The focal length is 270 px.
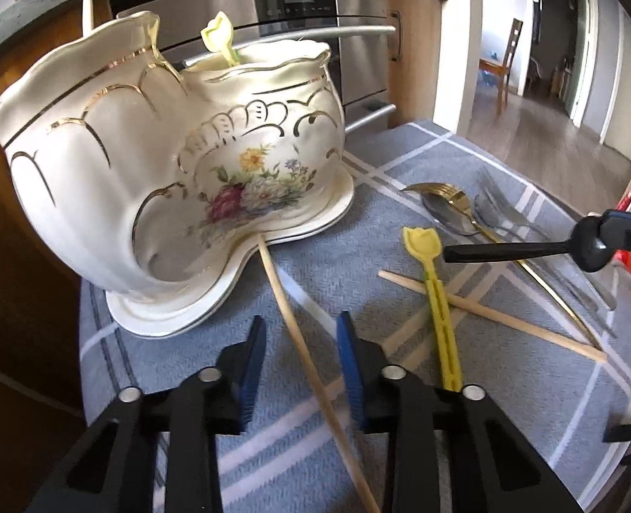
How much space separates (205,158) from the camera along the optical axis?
94 mm

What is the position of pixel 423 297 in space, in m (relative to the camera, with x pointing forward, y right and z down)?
(0.150, 0.063, 0.024)

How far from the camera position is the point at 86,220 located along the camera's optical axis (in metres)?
0.065

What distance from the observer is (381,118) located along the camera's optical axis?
630 millimetres

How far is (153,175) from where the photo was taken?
75 mm

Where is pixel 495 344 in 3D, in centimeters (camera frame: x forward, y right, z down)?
(12.6, 10.4, 5.0)

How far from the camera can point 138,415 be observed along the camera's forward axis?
2.09 inches

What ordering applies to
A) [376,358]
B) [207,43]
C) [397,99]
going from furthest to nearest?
[397,99]
[207,43]
[376,358]

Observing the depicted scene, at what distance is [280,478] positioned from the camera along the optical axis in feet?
0.308

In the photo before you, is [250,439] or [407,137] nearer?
[250,439]

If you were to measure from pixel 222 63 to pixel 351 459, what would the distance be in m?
0.220

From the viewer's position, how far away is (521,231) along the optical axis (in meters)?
0.176

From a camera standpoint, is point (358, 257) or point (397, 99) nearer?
point (358, 257)

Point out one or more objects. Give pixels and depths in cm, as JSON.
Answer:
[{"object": "yellow utensil", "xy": [435, 300], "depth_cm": 14.2}, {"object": "white floral ceramic utensil holder", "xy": [179, 171], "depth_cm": 8.4}, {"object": "wooden chopstick", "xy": [303, 353], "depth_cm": 13.0}]

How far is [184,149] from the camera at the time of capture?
0.273 ft

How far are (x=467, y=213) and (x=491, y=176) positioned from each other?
0.307ft

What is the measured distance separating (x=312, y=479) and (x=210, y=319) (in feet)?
0.344

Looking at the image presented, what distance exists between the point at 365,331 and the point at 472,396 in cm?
8.0
